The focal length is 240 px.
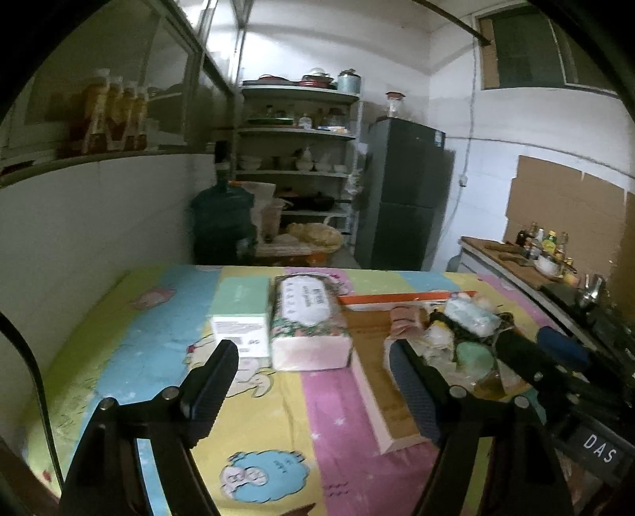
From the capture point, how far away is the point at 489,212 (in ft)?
4.923

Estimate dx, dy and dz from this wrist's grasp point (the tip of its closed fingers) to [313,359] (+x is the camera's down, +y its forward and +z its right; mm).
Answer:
(56, 128, -2)

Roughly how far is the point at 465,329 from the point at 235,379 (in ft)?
0.982

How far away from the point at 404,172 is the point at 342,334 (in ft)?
6.275

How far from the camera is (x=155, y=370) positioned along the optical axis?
0.235 m

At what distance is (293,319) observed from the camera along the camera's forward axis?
26.4 centimetres

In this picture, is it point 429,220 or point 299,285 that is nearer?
point 299,285

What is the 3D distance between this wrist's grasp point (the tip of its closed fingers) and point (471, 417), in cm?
9.0

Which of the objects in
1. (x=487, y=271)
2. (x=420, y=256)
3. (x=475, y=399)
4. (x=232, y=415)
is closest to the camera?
(x=475, y=399)

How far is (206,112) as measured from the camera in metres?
1.186

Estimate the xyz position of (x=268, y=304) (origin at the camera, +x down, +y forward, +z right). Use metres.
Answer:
(0.031, 0.271, -0.054)

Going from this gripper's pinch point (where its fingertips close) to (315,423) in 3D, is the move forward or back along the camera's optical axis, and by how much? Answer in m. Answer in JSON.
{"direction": "forward", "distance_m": 0.078}

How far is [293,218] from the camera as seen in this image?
2054mm

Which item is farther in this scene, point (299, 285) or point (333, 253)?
point (333, 253)

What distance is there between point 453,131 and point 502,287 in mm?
2018

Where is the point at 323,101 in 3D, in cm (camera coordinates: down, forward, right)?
(-161.6, 181.1, 7.1)

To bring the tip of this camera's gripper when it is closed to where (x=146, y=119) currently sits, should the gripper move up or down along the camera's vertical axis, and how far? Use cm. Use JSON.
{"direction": "up", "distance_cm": 44.9}

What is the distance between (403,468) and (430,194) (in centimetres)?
219.0

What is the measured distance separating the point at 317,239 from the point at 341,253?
168 millimetres

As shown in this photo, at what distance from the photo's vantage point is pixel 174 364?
0.250 meters

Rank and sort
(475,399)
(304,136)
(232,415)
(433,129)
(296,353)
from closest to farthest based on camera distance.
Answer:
(475,399) < (232,415) < (296,353) < (433,129) < (304,136)

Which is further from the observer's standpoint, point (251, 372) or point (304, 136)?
point (304, 136)

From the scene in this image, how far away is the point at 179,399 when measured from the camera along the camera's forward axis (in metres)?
0.066

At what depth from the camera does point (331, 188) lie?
2.205m

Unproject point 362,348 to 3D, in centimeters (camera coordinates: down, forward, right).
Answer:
(9.4, 30.7, 6.1)

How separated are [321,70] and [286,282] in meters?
2.104

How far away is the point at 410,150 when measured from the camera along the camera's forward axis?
66.08 inches
